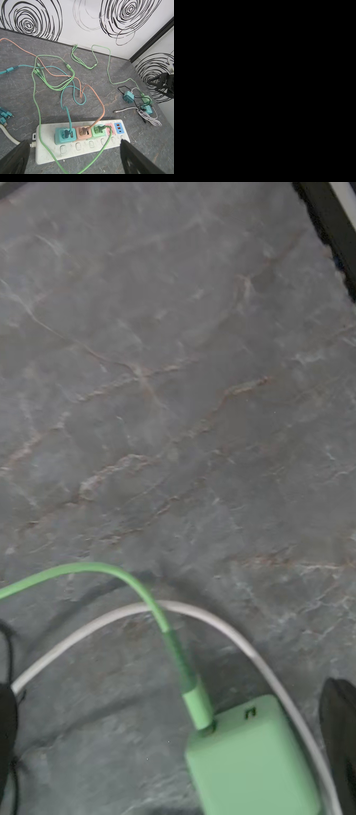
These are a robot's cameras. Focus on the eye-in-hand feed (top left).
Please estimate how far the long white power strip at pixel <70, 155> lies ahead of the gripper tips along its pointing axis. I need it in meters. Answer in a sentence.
Along where the gripper points, the separation between its tips and the long white power strip at pixel <70, 155> is 0.082 meters.
